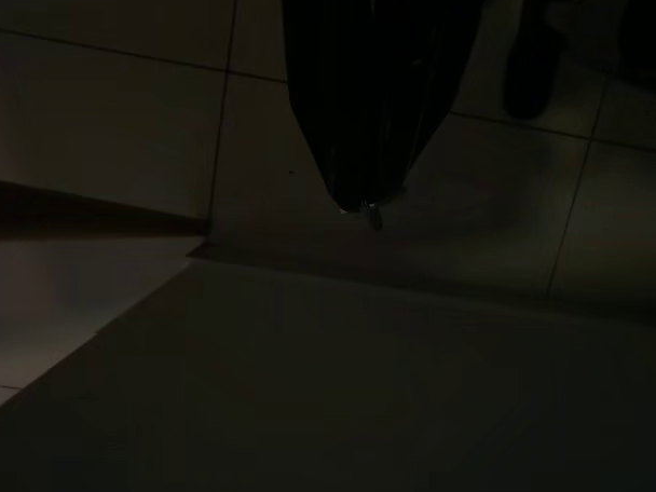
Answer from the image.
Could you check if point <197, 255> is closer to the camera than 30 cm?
no
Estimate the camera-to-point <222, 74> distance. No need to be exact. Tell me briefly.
The estimated depth of point <222, 74> from the camera is 62 cm.
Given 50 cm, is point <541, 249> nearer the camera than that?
no
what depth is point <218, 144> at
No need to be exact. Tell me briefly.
The z-distance from the camera to point <218, 144> is 64 cm.
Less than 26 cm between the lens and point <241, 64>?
no
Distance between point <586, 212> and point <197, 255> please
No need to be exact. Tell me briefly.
Between point <586, 212> and point <197, 255>, the distance is 60 cm.
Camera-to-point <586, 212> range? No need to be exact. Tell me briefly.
The estimated depth of point <586, 212> from the camera is 66 cm.
